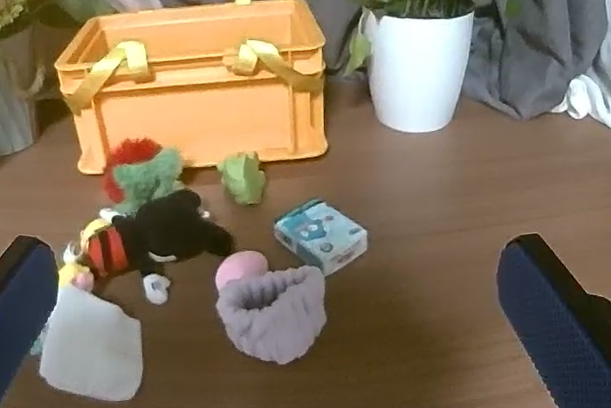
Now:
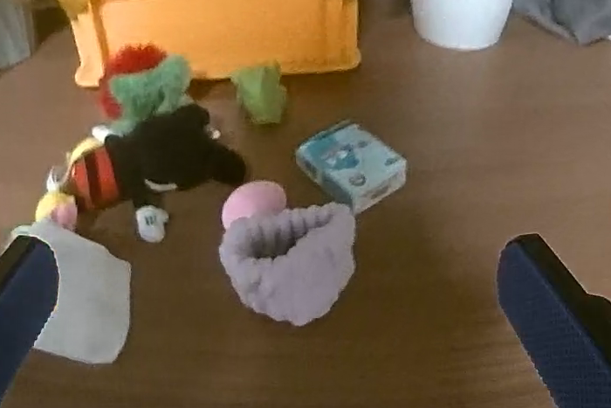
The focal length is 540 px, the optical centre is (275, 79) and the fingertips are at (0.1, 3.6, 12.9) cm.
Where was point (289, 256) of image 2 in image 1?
[273, 307]
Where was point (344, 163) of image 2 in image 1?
[315, 234]
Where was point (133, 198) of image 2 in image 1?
[139, 268]
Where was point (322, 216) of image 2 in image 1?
[298, 276]
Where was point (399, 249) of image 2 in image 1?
[365, 301]
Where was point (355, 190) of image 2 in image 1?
[324, 255]
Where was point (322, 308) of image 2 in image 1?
[301, 350]
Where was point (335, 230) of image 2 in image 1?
[309, 287]
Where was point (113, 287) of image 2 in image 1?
[126, 339]
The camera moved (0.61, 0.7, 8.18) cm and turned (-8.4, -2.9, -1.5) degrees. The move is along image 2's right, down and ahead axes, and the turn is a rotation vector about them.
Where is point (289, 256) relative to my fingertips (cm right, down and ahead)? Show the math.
Match in image 1: (273, 307)
Lens distortion: too large to triangulate
Depth by eye ≈ 28.6 cm
Right of the camera ≈ 0.8 cm
Down from the camera ≈ 9.8 cm
From the fingertips = (right, down, depth) - fingertips = (0.8, 9.8, 28.6) - (0.1, 3.6, 12.9) = (0.7, 6.2, 15.7) cm
Between the fingers? no
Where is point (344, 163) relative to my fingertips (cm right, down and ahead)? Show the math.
Match in image 1: (315, 234)
Lens distortion: too large to triangulate
Depth by eye ≈ 38.2 cm
Right of the camera = (x - centre x) × depth / focal length = (344 - 275) × 38.2 / 540 = 4.9 cm
Down from the camera = (y - centre y) × depth / focal length = (163 - 79) × 38.2 / 540 = 5.9 cm
From the fingertips = (right, down, depth) - fingertips = (4.9, 5.9, 38.2) - (0.1, 3.6, 12.9) = (4.8, 2.3, 25.3) cm
Between the fingers? no
